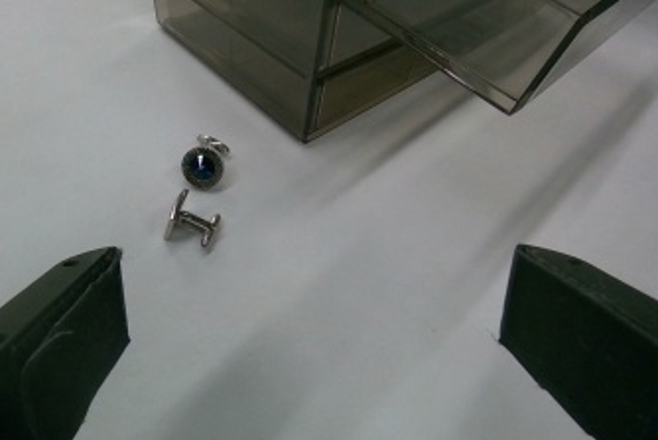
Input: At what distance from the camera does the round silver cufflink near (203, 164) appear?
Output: ~7.2 inches
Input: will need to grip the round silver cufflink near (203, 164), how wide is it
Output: ~0.6 inches
